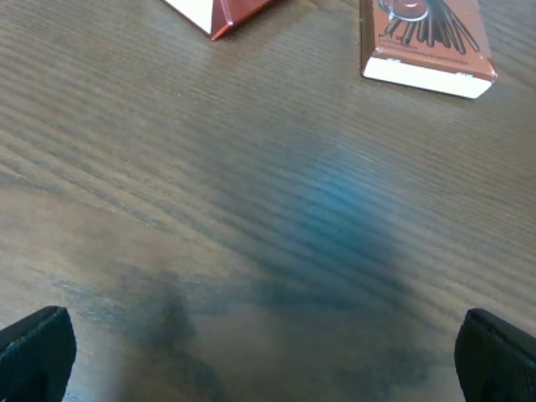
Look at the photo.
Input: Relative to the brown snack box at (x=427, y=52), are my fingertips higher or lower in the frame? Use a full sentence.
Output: The fingertips are lower in the frame.
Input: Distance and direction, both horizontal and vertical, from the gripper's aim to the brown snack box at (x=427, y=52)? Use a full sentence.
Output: The planar move that aligns the end effector with the brown snack box at (x=427, y=52) is 94mm to the right and 34mm up.
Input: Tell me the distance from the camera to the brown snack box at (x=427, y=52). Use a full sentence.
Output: The camera is separated from the brown snack box at (x=427, y=52) by 238mm.
